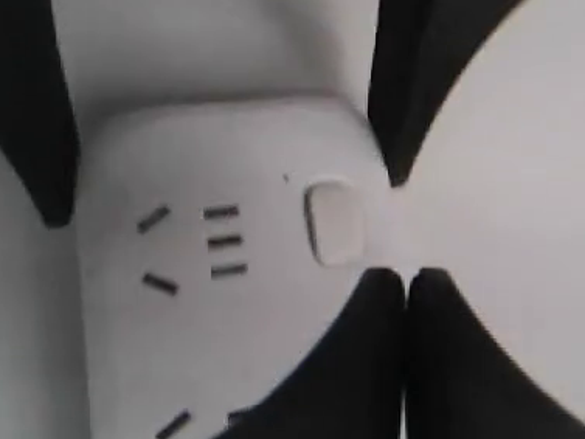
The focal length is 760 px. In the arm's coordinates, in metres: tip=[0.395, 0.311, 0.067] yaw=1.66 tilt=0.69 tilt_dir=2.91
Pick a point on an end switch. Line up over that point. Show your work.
End switch: at (337, 219)
Going straight down, the gripper lands at: (312, 369)
Offset right in the image ≈ -0.001 m
Offset up in the image ≈ 0.033 m
Image right, in the arm's axes = (cos(yaw), sin(yaw)) = (cos(1.66), sin(1.66)) = (-0.089, 0.996)
Image up, in the arm's axes = (-sin(yaw), cos(yaw)) = (-0.996, -0.089)
Move = offset right × image right + offset up × image up = -0.001 × (-0.089, 0.996) + 0.033 × (-0.996, -0.089) = (-0.033, -0.004) m
Target = tip + move = (0.395, 0.311) + (-0.033, -0.004) = (0.362, 0.307) m
Length of the move = √((-0.033)² + (-0.004)²) = 0.033 m
Lined up before the move (within 0.02 m)? 0.033 ≥ 0.02, so no
